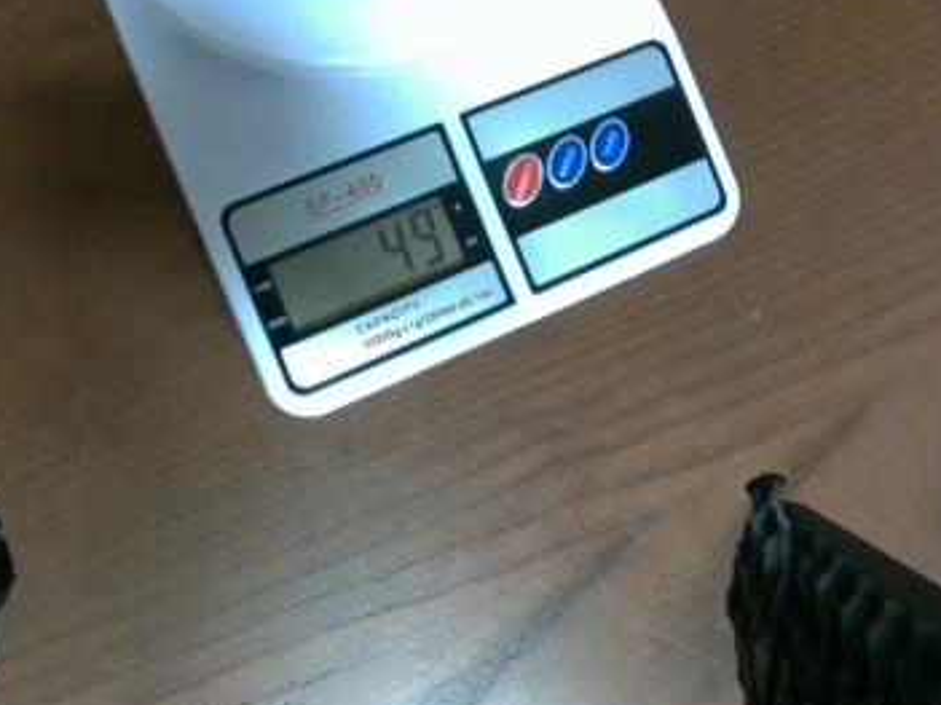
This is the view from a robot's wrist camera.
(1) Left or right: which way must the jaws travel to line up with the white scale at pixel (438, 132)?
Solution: right
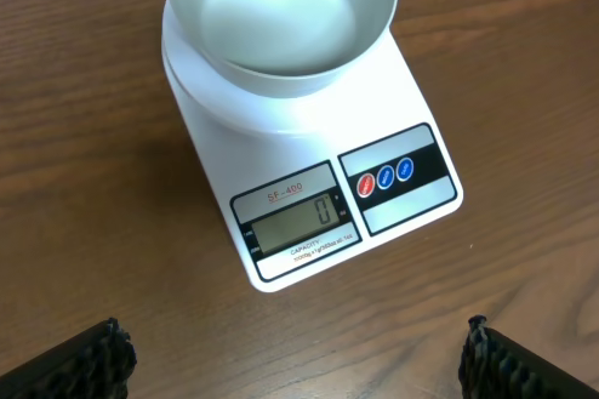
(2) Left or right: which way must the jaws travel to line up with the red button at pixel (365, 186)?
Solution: right
